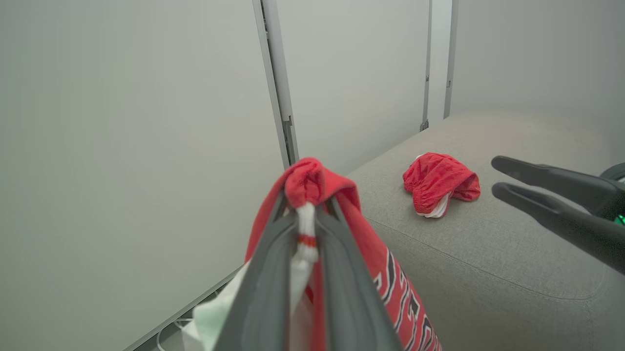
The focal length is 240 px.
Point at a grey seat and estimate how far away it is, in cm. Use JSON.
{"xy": [519, 294], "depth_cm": 32.5}
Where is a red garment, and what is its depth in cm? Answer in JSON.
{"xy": [437, 176], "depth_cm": 44.4}
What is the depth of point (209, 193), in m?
0.652
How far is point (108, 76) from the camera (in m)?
0.452
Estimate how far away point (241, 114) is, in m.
0.670
